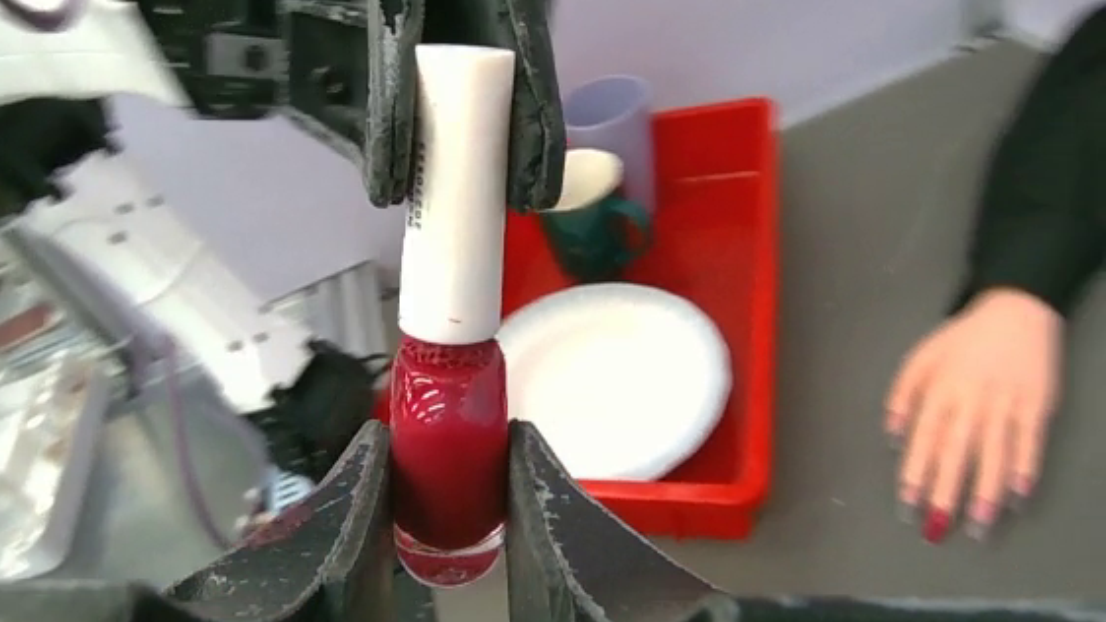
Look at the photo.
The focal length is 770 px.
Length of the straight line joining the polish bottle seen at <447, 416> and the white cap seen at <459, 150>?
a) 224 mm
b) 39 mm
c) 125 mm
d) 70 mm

b)

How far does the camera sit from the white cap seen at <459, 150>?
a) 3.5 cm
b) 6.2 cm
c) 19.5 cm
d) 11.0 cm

d)

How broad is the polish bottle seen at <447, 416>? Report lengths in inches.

0.6 in

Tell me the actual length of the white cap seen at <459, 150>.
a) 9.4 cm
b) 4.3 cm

b)

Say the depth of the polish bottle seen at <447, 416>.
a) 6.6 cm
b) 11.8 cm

b)

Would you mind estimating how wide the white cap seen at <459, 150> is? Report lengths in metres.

0.013 m

